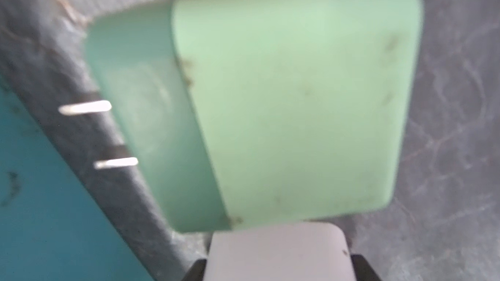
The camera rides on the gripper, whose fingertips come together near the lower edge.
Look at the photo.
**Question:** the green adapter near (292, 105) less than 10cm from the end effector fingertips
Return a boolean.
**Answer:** true

